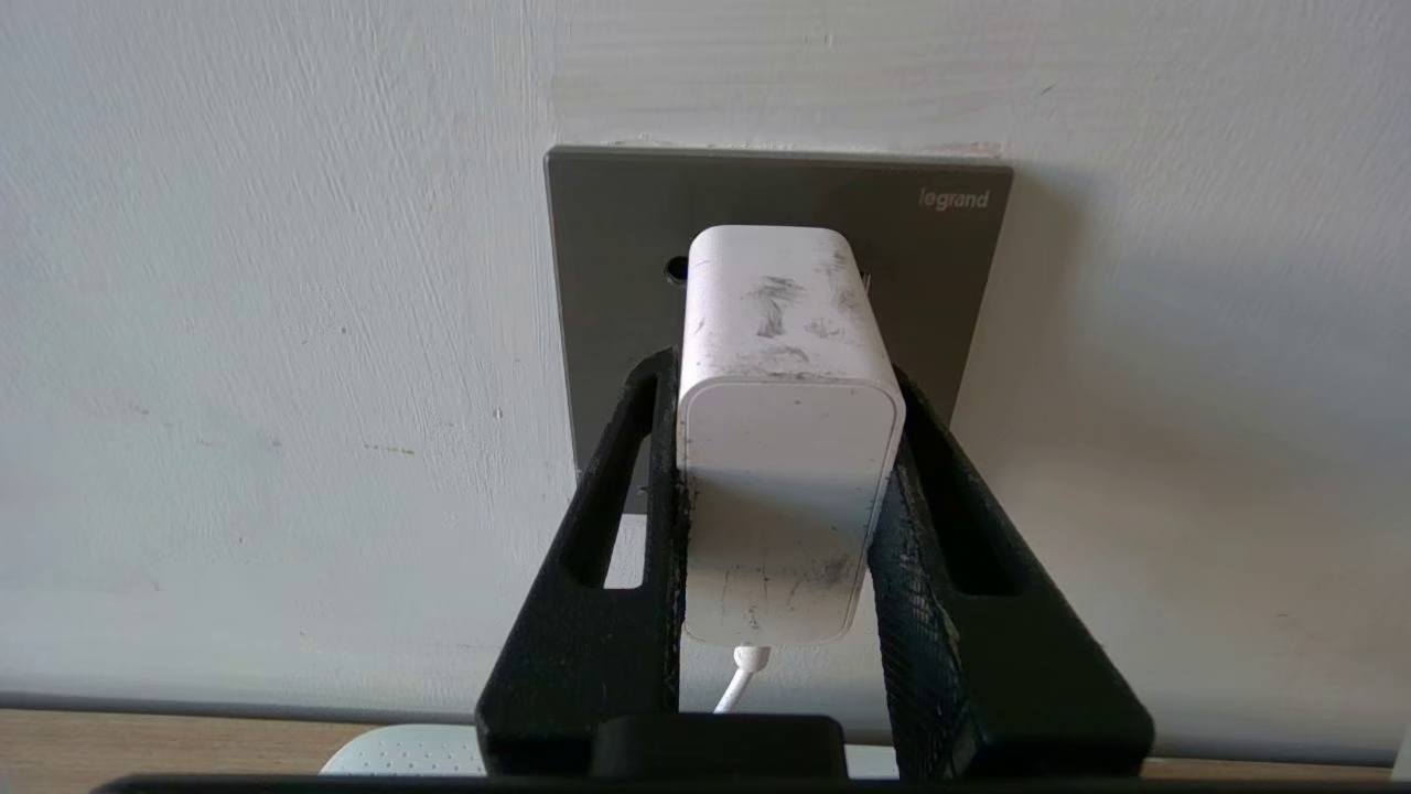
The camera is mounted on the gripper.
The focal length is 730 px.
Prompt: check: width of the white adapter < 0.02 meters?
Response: No.

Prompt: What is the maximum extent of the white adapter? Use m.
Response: About 0.072 meters.

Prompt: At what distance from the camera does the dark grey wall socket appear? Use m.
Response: About 0.150 meters.

